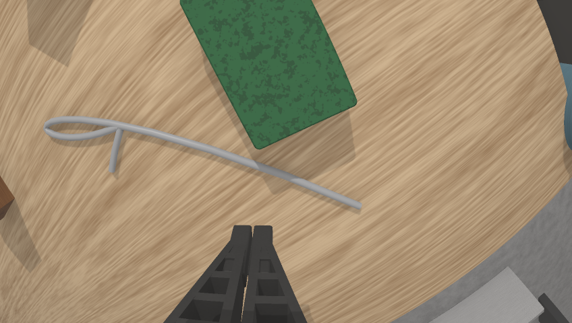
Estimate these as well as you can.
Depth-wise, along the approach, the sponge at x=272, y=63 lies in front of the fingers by 2.4 in.
